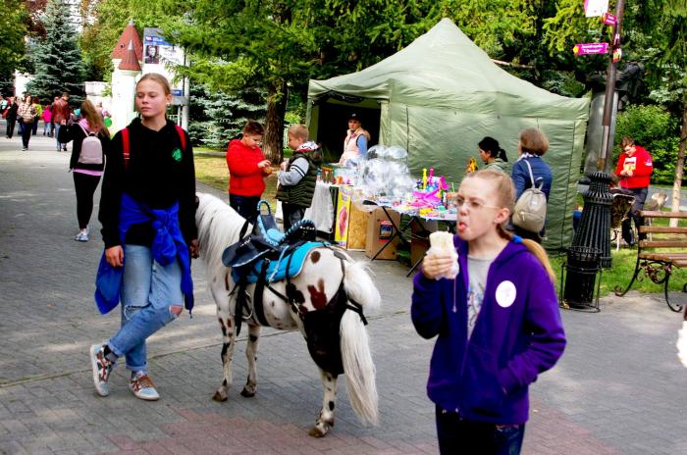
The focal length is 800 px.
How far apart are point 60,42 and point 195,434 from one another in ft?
177

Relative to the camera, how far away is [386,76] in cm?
1335

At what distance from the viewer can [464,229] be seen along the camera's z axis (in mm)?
3051

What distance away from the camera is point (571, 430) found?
554 cm

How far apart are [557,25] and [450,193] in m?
12.1

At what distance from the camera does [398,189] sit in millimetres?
11539

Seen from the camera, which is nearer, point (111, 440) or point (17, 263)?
point (111, 440)

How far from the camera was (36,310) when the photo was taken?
7.81m

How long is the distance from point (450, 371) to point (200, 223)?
2.99 meters

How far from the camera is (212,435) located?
4.94 meters

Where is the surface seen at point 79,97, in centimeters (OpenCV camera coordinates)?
(-1847, -908, 5603)

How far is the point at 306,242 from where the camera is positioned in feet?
17.2

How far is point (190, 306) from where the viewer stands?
18.1 ft

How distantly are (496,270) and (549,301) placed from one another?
0.23 metres

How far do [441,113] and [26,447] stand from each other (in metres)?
9.92

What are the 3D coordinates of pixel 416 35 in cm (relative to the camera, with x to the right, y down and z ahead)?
(171, -449, 1878)

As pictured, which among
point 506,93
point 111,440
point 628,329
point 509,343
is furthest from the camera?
point 506,93

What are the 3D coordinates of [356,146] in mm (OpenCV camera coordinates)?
(240, -1465, 14516)

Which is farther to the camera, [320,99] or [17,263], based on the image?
[320,99]

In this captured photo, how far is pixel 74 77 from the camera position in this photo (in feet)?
182

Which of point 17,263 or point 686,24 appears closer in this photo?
point 17,263

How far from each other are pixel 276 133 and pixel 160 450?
928 inches

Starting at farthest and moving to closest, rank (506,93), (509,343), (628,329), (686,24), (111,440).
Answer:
1. (686,24)
2. (506,93)
3. (628,329)
4. (111,440)
5. (509,343)
